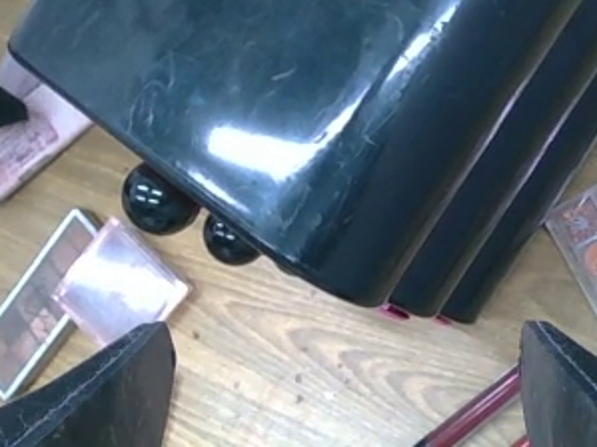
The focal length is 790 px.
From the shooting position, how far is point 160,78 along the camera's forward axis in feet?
0.917

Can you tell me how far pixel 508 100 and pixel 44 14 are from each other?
181 mm

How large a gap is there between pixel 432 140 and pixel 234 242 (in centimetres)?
13.3

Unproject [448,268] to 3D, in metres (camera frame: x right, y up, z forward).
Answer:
(0.058, -0.017, 0.299)

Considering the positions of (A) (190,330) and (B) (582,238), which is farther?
(A) (190,330)

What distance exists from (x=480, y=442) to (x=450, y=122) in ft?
0.670

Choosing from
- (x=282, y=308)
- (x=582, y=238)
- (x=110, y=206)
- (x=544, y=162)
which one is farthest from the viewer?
(x=110, y=206)

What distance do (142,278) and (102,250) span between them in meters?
0.032

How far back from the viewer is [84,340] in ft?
1.704

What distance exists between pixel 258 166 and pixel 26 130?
340 millimetres

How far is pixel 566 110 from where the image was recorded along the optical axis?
29.9cm

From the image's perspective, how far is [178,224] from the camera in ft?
1.023

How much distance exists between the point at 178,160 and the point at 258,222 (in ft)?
0.129

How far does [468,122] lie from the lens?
0.247 meters

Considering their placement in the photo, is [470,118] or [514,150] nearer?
[470,118]

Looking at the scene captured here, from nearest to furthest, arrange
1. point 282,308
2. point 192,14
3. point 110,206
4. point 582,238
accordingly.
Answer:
point 192,14, point 582,238, point 282,308, point 110,206

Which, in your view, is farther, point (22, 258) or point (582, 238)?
point (22, 258)

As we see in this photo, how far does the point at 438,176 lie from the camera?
25.0 cm

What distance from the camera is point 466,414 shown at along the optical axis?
1.256 feet

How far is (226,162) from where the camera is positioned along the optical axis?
26.0 centimetres

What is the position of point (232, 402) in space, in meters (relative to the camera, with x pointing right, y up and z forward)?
(-0.038, -0.104, 0.458)

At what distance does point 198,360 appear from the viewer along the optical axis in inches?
18.65

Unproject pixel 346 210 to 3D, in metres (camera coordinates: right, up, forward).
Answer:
(0.015, 0.004, 0.245)
